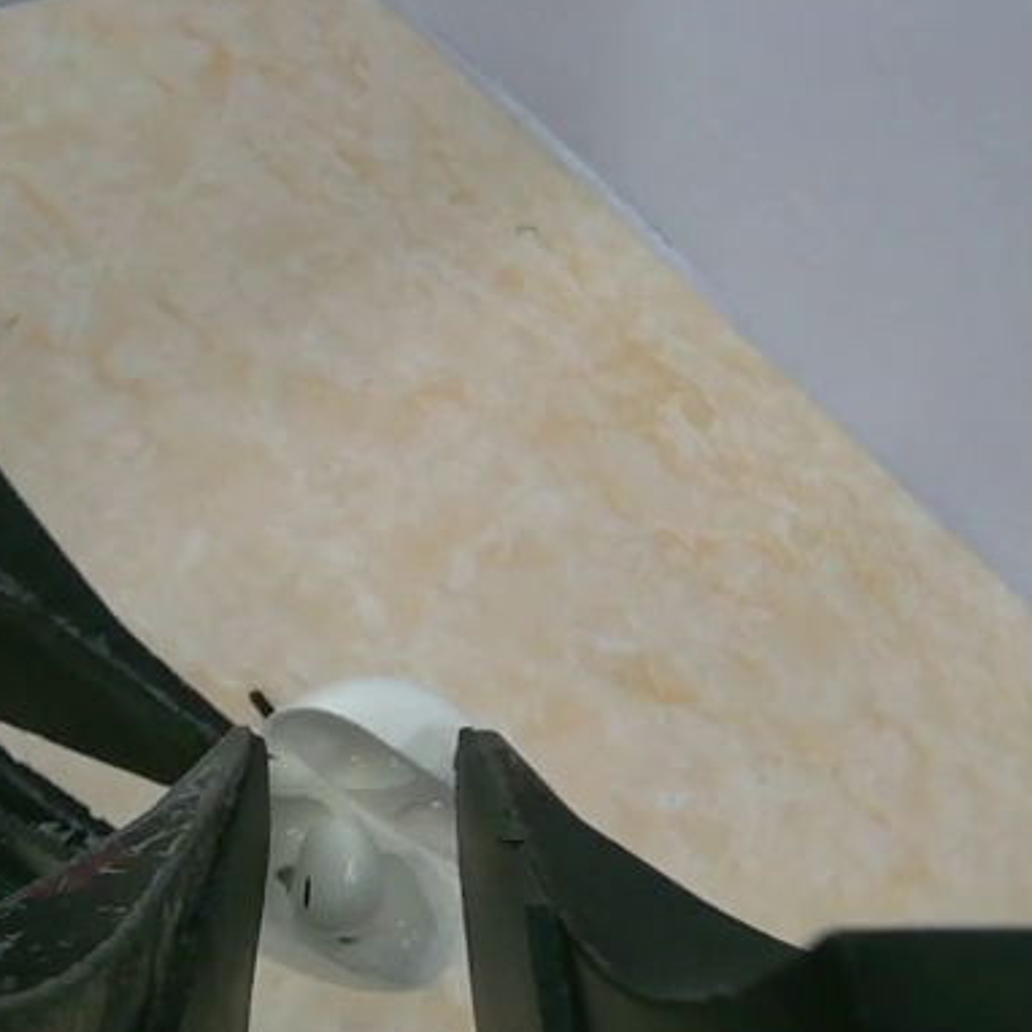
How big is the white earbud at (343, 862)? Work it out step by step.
Actual size ≈ 1.7 cm
Endpoints: (321, 931), (356, 824)
Size in pixels = √((356 − 321)² + (931 − 824)²) = 113 px
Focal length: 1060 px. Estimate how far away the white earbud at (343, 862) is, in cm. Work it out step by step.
Distance = focal length × actual size ÷ size in pixels = 1060 × 1.7 ÷ 113 = 15.9 cm
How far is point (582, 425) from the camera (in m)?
0.61
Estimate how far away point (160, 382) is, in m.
0.55
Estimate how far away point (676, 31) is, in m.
0.62
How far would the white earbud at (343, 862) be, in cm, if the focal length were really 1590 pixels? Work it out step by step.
Distance = focal length × actual size ÷ size in pixels = 1590 × 1.7 ÷ 113 = 23.9 cm
